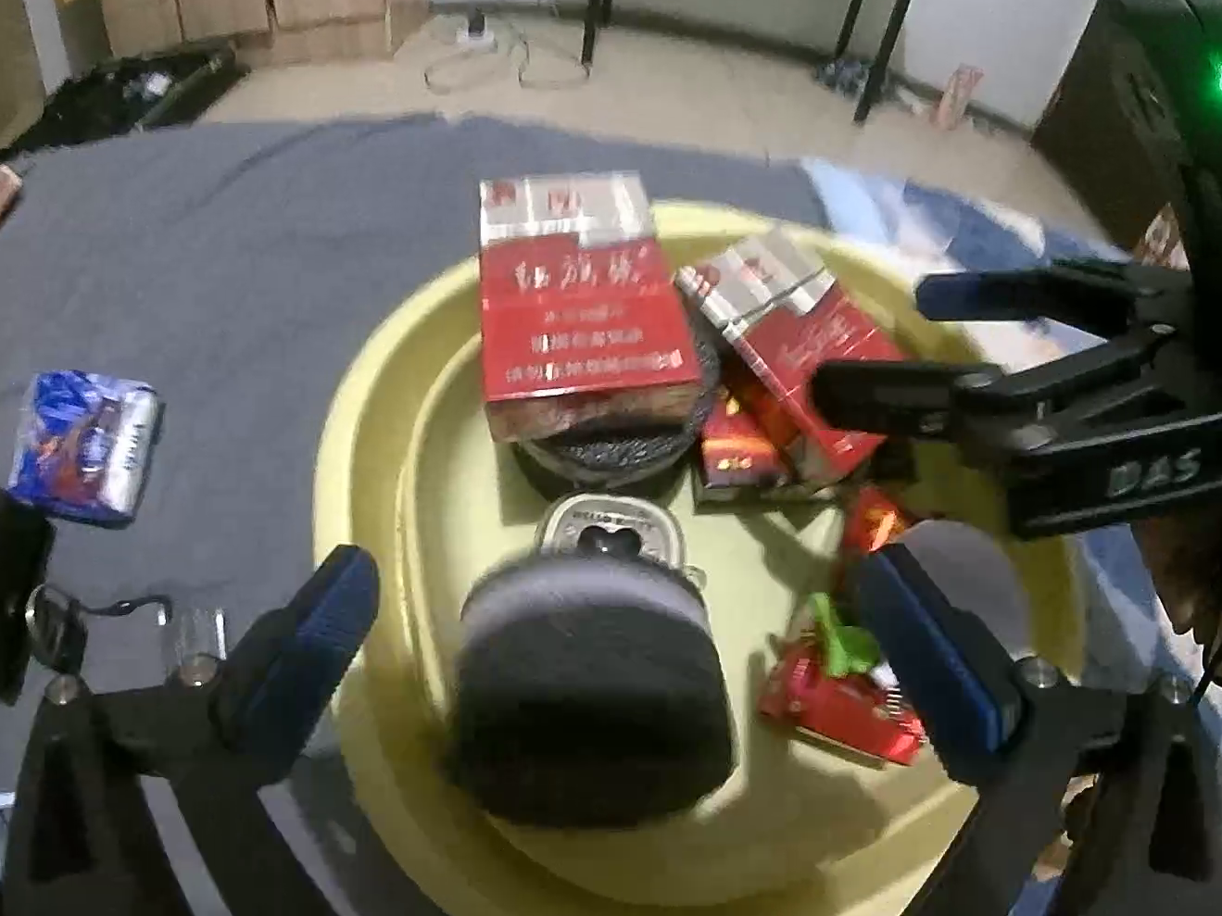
What does the red cigarette box at (584, 326) measure across (mm)? 53 mm.
Which is further into the scene, the red cigarette box at (584, 326) or the grey sheet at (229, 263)? The grey sheet.
Distance of the red cigarette box at (584, 326) relative to the grey sheet at (229, 263) (mm)? 196 mm.
